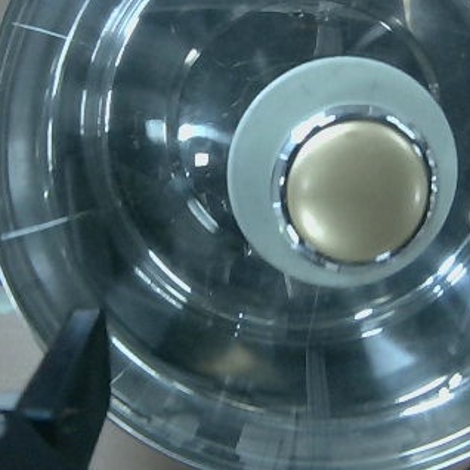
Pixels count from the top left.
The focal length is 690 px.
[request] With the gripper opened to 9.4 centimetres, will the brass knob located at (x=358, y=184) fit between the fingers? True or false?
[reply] True
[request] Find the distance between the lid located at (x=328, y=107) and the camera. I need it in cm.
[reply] 19.1 centimetres
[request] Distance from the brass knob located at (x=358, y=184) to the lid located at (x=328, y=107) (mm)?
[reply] 24 millimetres
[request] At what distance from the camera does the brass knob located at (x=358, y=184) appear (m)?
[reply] 0.181 metres
